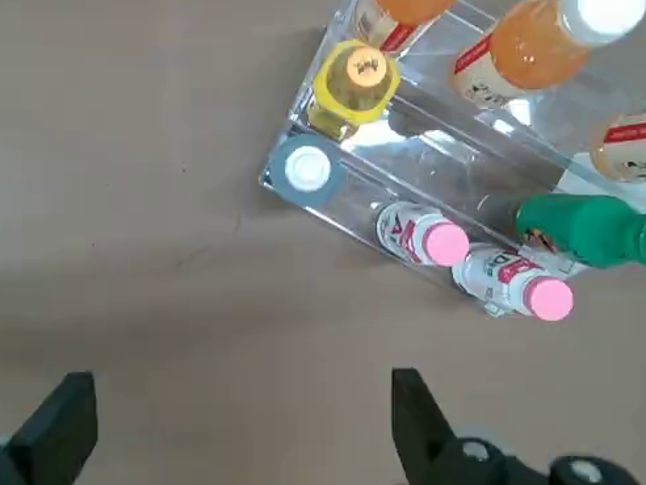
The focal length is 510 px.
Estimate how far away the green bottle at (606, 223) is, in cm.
44.5
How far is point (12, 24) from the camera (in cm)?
66.5
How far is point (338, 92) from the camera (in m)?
0.384
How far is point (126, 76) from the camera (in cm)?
66.3
